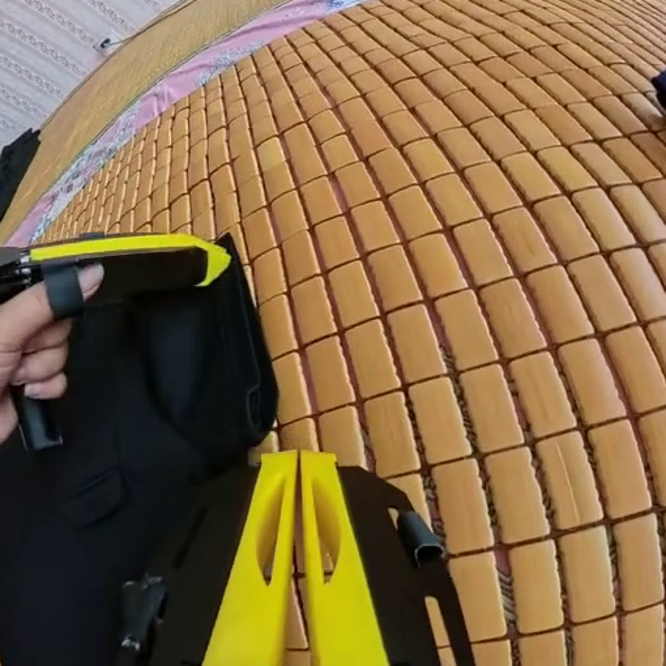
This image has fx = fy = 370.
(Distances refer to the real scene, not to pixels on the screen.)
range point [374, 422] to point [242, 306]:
10.4 centimetres
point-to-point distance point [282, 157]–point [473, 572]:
28.7 centimetres
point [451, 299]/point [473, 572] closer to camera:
point [473, 572]
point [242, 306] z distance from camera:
21.3 centimetres
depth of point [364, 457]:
15.8 centimetres
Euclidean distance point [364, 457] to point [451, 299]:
8.5 centimetres
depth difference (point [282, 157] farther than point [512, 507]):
14.3 centimetres
